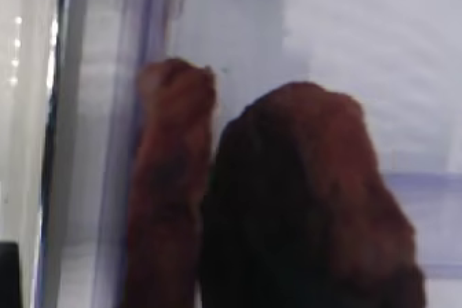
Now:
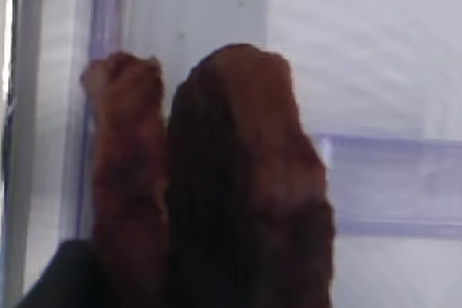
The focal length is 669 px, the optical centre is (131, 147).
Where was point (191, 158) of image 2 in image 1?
[247, 205]
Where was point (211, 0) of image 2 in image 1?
[259, 31]
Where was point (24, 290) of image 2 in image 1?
out of view
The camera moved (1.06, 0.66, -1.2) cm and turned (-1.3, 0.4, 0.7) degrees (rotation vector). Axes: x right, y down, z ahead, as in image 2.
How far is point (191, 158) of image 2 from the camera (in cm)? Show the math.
Match in image 1: (247, 205)
Lens distortion: small
Corrected for the turn = (247, 205) rotated by (1.3, -0.4, -0.7) degrees = (243, 188)
Disparity in x = 243 − 191 = 52 px
Pixels from centre = 243 − 131 = 112 px
Depth = (focal length × move right − pixels from centre × move ahead) ÷ disparity = (669 × 1.06 − 112 × (-1.2)) ÷ 52 = (709.14 − (-134.4)) ÷ 52 = 843.54 ÷ 52 = 16.2 cm
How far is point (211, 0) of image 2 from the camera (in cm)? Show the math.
Match in image 1: (259, 31)
Lens distortion: small
Corrected for the turn = (259, 31) rotated by (1.3, -0.4, -0.7) degrees = (253, 14)
Disparity in x = 253 − 211 = 42 px
Pixels from centre = 253 − 131 = 122 px
Depth = (focal length × move right − pixels from centre × move ahead) ÷ disparity = (669 × 1.06 − 122 × (-1.2)) ÷ 42 = (709.14 − (-146.4)) ÷ 42 = 855.54 ÷ 42 = 20.4 cm
